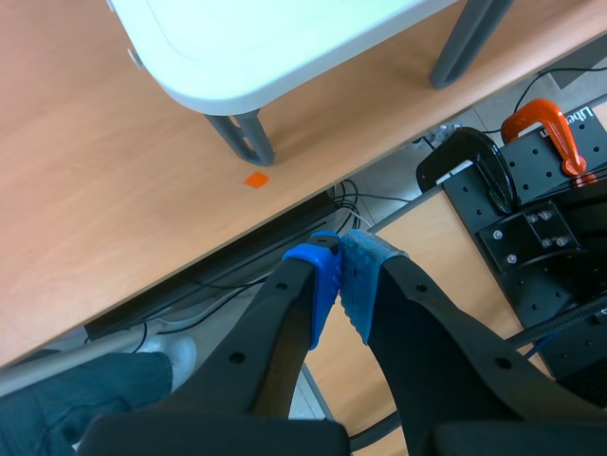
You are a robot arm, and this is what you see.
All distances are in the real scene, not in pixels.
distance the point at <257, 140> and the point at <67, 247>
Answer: 302 millimetres
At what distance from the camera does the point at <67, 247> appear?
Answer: 475 millimetres
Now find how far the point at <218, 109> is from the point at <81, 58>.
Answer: 368 millimetres
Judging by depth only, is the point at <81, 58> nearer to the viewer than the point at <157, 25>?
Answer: no
